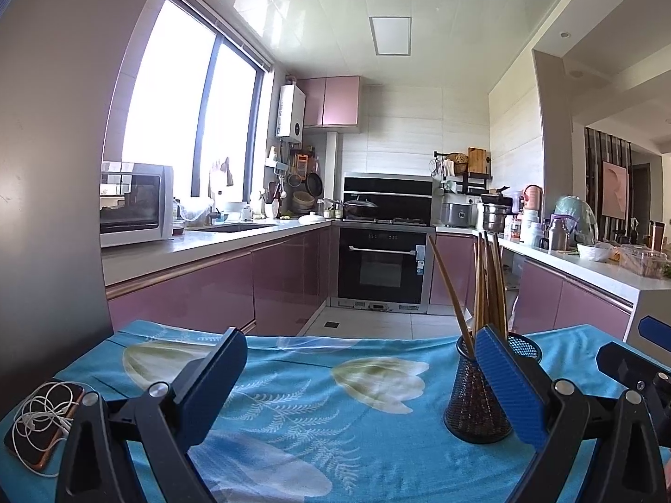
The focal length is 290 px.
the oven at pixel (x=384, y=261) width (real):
2.7 feet
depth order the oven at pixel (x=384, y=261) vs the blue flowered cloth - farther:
the oven
